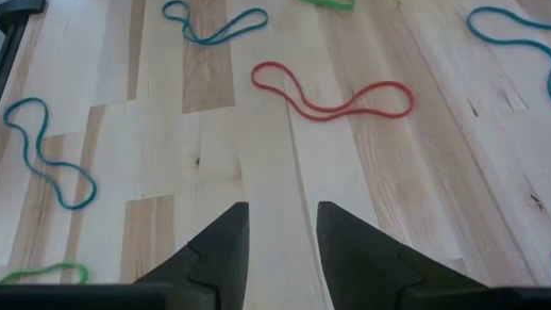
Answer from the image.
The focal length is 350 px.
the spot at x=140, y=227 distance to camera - 24.6 cm
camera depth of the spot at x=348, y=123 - 27.6 cm
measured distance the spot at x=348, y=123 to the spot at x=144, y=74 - 19.4 cm
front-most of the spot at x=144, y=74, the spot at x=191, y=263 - the spot at x=191, y=263
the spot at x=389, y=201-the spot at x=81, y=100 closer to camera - the spot at x=389, y=201
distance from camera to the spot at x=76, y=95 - 31.5 cm
